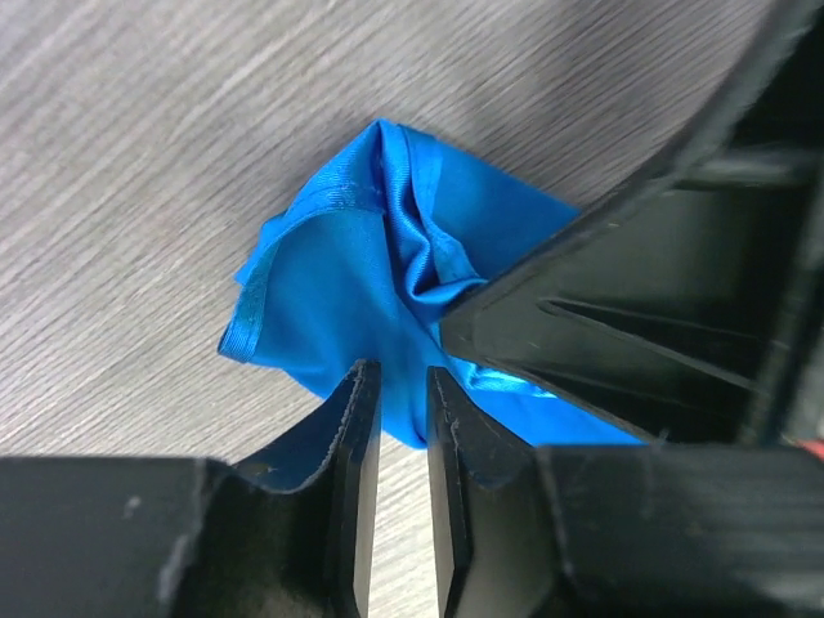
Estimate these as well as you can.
Euclidean distance to the blue cloth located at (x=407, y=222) from fingertips (centimetres): 4.4
